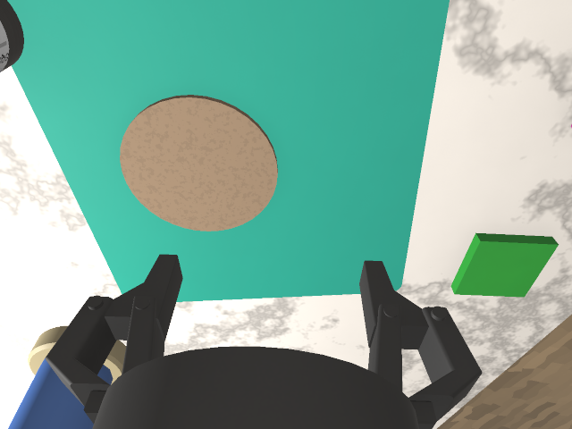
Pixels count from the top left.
How far off is the coaster @ 198,163 from whoever took this picture (cm)? Just the number.
Answer:
25.6
For my depth test, please say which of the surface at 561,77 and the tile @ 502,264 is the farther object.
Answer:
tile @ 502,264
Is the surface at 433,0 farther from the camera than the surface at 266,118, or is it the other way around?
Answer:
surface at 266,118
From this vantage point, how far off is the surface at 542,172 (cm)? Just the number.
Answer:
26.6
Pick the nearer of the surface at 498,147 and the surface at 420,376.
Answer:
surface at 498,147
